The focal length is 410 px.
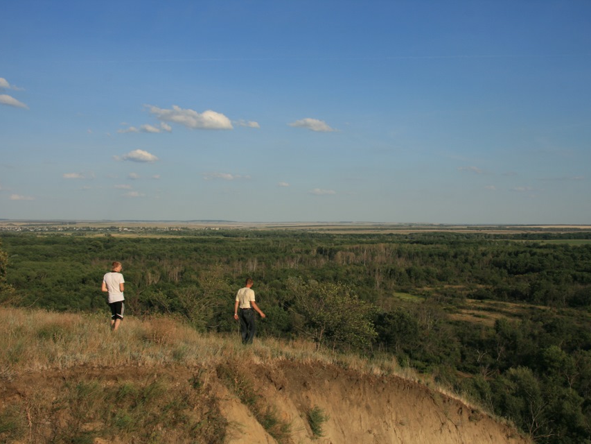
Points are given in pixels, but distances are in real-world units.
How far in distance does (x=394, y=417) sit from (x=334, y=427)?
177 cm

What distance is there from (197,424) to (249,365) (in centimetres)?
194

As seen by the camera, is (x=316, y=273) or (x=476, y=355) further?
(x=316, y=273)

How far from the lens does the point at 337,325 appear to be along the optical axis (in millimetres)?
26492

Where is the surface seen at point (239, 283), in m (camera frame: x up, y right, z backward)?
(-8.25, -7.51, -54.28)

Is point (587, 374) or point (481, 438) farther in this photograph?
point (587, 374)

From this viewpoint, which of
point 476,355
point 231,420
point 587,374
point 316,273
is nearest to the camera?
point 231,420

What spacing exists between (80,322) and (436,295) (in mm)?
66522

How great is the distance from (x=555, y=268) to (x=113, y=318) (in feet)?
292

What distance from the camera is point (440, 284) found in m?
79.6

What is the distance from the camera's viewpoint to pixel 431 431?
970 cm

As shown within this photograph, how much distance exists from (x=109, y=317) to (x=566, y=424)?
71.8 ft

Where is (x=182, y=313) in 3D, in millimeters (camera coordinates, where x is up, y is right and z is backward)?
(-7217, -8911, -32001)

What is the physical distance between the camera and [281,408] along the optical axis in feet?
25.6

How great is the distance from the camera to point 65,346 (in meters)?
7.23

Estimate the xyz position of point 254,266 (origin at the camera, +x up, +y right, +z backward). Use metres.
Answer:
(-8.86, -8.04, -79.75)

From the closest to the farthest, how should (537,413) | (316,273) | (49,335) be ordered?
(49,335)
(537,413)
(316,273)

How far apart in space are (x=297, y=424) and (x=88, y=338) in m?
4.34

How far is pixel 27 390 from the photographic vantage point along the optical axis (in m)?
5.64

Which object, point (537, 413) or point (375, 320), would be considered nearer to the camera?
point (537, 413)

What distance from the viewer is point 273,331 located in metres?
34.5

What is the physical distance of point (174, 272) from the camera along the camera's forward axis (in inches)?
2506

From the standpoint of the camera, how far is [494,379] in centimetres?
2751
